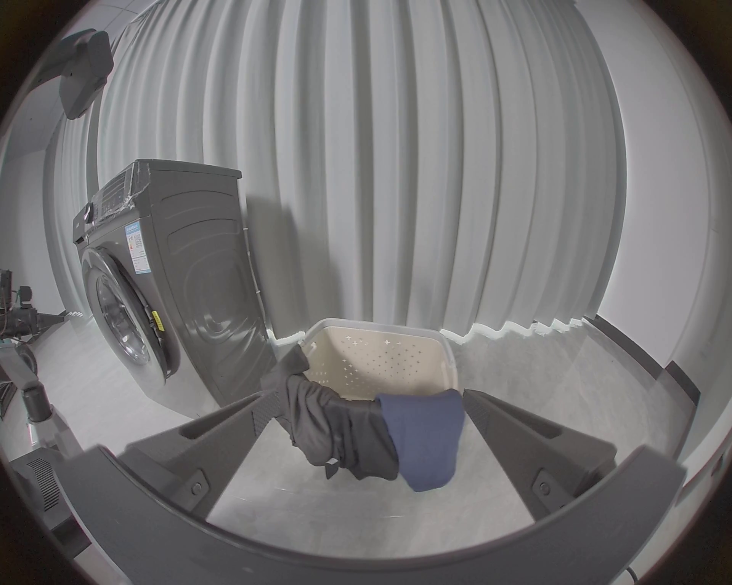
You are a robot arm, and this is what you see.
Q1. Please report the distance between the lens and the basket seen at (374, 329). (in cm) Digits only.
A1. 57.6

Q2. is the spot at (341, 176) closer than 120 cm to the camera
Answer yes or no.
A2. Yes.

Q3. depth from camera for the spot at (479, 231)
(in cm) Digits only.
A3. 79.3

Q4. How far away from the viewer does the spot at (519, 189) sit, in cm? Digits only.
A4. 71.4

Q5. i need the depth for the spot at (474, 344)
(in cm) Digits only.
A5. 97.8

